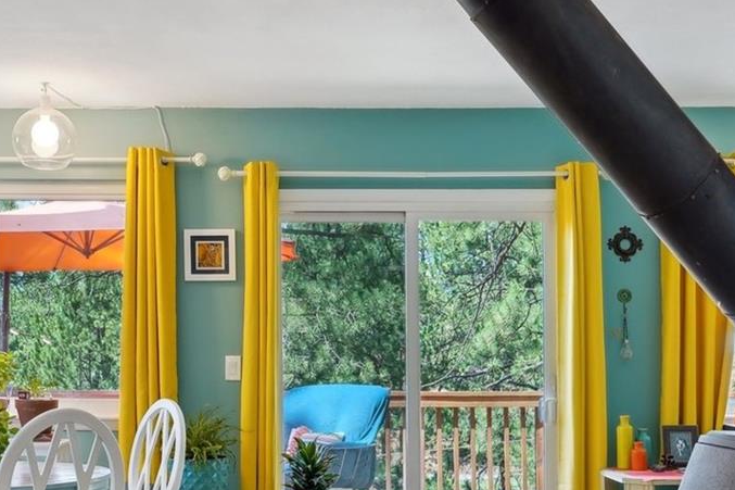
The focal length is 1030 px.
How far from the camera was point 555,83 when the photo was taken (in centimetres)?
231

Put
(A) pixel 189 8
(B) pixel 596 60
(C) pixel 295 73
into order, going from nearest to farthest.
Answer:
(B) pixel 596 60, (A) pixel 189 8, (C) pixel 295 73

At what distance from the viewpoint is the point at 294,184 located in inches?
200

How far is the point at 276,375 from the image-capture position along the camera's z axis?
4840mm

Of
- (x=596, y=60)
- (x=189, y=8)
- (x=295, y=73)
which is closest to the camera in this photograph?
(x=596, y=60)

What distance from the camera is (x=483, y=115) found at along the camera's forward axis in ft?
17.1

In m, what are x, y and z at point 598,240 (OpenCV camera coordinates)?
(1.08, -0.01, 5.02)

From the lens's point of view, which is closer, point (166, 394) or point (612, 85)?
point (612, 85)

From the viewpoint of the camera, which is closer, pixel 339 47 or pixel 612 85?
pixel 612 85

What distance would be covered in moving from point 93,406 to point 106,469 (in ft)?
4.64

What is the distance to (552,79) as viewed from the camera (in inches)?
91.1

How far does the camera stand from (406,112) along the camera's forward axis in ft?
17.0

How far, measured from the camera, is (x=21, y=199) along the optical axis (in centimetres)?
509

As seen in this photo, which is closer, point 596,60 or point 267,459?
point 596,60

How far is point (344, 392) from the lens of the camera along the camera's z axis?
5.07 metres

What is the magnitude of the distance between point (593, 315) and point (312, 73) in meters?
1.74

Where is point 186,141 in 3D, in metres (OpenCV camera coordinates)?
(-0.90, -0.50, 5.07)

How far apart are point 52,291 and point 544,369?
2.49m

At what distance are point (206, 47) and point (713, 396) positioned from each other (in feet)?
9.41

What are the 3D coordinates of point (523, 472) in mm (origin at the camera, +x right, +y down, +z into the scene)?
(784, 1153, 5197)

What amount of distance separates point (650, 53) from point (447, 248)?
4.36 ft

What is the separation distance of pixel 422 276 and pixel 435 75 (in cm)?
103

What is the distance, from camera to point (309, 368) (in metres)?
5.08
